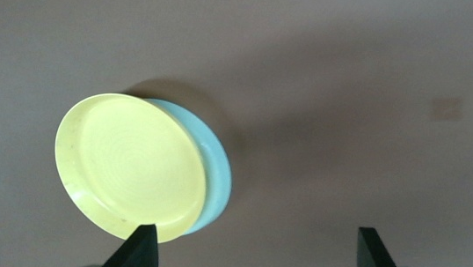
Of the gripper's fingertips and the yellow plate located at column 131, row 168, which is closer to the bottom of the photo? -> The gripper's fingertips.
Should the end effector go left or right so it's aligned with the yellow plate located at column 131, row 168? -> Left.
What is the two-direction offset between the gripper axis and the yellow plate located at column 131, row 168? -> Left by 0.165 m; down by 0.038 m.
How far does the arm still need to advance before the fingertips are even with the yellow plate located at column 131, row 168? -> 0.233 m.
